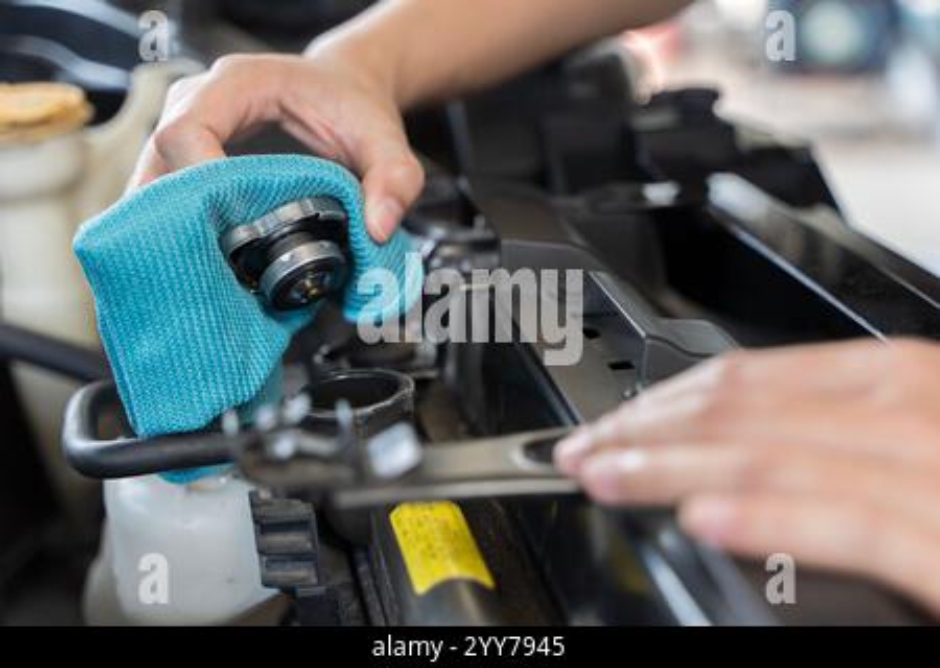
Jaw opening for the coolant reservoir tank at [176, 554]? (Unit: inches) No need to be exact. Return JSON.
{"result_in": 4}
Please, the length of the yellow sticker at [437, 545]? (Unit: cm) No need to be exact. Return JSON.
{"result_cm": 6}
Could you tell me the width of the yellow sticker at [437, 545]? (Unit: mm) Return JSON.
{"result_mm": 38}
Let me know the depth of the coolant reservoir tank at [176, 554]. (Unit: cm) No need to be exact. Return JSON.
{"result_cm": 86}
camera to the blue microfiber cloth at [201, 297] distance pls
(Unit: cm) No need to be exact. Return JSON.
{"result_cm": 74}
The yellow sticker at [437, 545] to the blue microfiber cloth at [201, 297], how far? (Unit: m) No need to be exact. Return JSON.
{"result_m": 0.16}
